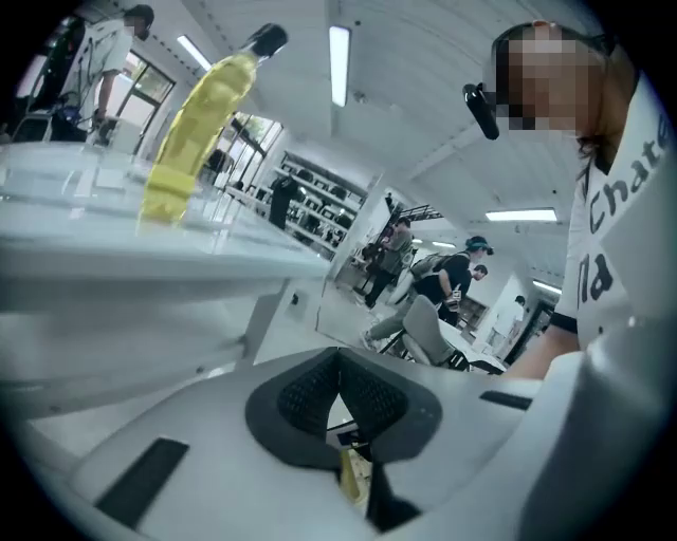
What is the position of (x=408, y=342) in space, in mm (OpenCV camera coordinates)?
(545, 561, 1119)

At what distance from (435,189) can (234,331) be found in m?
4.306

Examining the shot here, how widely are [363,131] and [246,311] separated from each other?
361.2cm

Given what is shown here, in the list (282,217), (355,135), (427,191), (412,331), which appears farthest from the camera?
(427,191)

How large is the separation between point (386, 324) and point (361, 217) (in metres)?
2.337

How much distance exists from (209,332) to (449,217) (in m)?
4.543

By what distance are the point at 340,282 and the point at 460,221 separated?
3.389 m

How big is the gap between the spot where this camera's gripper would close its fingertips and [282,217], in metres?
1.622

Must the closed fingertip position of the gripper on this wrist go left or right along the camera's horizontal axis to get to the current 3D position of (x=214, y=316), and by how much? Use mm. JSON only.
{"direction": "left", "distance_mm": 273}

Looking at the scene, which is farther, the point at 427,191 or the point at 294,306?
the point at 427,191

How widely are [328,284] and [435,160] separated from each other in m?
2.871

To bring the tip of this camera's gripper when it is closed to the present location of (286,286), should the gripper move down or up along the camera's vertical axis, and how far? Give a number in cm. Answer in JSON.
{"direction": "up", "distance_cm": 2.7}

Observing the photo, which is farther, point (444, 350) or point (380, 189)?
point (380, 189)

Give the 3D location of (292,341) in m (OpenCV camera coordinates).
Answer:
(-0.352, 0.548, 1.144)

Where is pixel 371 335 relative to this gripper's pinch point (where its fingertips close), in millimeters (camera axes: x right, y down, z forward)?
(371, 685, 1612)

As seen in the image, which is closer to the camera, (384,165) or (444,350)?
(444,350)

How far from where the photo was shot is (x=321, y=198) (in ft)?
9.749

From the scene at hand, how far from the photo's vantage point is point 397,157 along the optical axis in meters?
2.868

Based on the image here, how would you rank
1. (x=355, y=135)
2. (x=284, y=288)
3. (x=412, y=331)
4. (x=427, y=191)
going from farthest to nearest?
(x=427, y=191), (x=355, y=135), (x=412, y=331), (x=284, y=288)

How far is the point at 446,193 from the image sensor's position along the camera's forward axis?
301.2 cm

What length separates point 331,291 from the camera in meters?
2.678

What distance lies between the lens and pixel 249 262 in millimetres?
137

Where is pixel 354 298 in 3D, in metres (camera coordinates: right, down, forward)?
(0.309, 0.523, 2.949)

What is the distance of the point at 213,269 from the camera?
10.8 cm

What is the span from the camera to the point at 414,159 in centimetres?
259.4

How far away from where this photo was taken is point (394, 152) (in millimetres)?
2761

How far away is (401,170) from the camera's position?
314.8 centimetres
